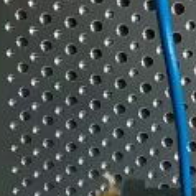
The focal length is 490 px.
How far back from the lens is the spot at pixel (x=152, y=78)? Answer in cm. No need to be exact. Approximately 37 centimetres
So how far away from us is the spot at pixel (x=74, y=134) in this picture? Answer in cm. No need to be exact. Approximately 41 centimetres
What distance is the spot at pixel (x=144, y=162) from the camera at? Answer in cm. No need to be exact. Approximately 39 centimetres
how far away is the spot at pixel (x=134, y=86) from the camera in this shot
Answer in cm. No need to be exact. Approximately 38 centimetres
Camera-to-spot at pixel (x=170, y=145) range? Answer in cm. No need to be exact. Approximately 38 centimetres
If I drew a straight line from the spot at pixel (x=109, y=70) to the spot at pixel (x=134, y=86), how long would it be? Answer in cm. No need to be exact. Approximately 2 centimetres
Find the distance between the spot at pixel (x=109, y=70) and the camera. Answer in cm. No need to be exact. Approximately 38 centimetres
